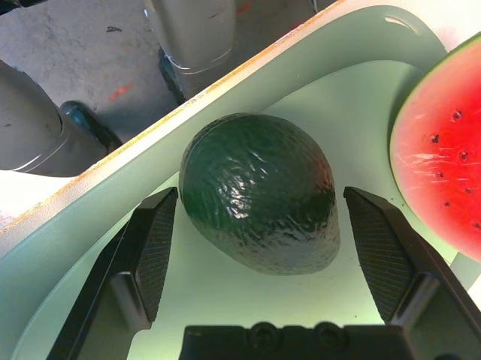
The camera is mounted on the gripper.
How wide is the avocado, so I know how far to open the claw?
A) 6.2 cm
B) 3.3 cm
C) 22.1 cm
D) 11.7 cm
A
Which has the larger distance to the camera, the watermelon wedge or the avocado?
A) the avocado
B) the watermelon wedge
B
